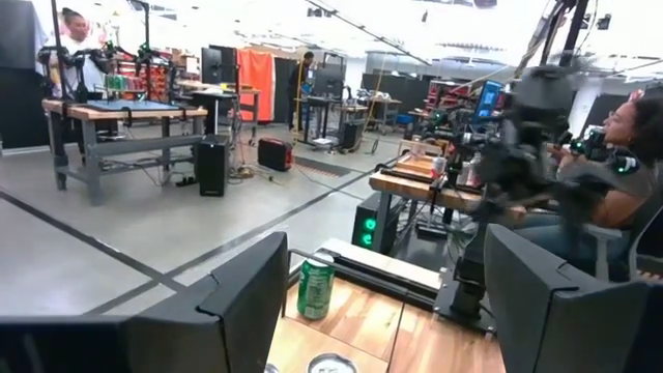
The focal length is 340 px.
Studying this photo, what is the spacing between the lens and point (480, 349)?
641 mm

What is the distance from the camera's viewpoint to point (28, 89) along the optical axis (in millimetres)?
3672

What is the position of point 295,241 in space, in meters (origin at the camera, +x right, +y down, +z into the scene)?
(-0.313, 0.435, 2.778)

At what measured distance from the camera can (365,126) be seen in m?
5.714

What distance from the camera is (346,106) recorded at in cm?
547.7

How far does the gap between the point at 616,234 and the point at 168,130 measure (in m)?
3.962

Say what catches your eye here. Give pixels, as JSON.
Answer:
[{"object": "person", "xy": [633, 123]}]

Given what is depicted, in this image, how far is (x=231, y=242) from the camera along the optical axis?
8.642 feet

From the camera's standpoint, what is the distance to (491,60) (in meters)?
4.719

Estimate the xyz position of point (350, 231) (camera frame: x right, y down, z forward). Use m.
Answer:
(0.155, 0.384, 3.055)

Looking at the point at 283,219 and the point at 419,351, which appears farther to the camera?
the point at 283,219

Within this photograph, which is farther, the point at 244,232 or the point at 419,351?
the point at 244,232

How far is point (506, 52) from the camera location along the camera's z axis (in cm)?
462.0

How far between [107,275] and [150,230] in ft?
2.095

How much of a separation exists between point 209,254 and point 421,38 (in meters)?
4.364

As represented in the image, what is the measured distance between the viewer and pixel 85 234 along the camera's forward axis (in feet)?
8.076

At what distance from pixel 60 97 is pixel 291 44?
3537 mm

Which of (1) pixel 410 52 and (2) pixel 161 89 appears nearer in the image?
(2) pixel 161 89
